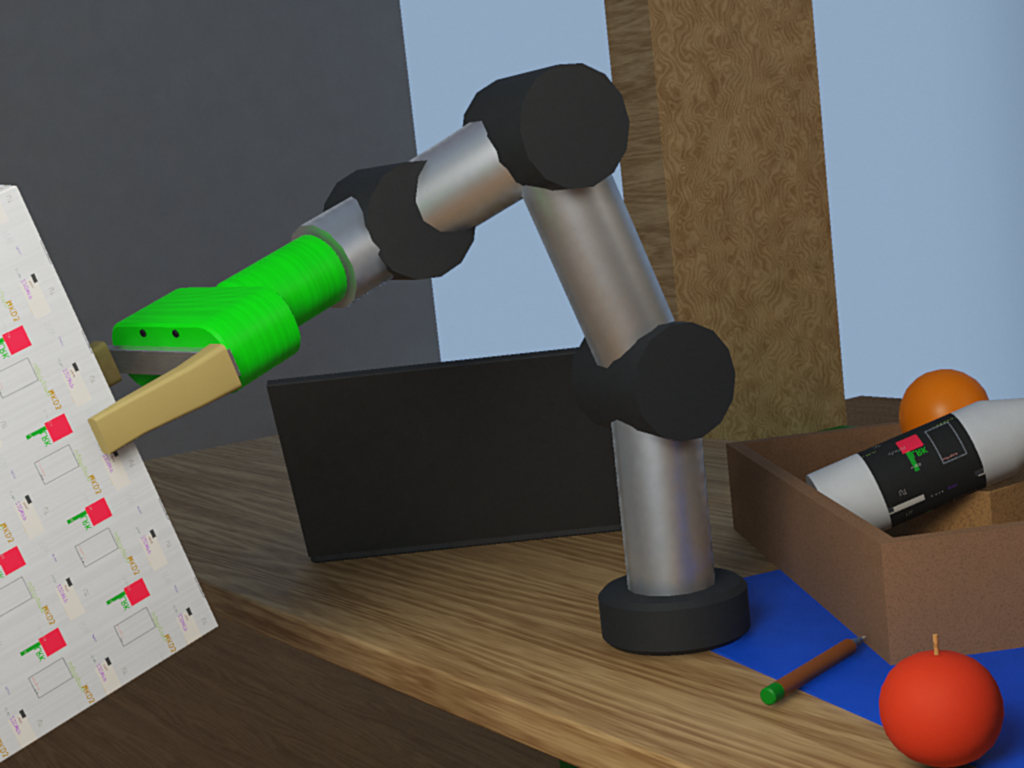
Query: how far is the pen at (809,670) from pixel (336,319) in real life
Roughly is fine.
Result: 17 feet
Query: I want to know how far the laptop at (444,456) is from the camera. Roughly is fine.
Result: 4 feet
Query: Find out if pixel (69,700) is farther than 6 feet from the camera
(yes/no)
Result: no
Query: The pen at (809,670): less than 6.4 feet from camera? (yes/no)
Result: yes
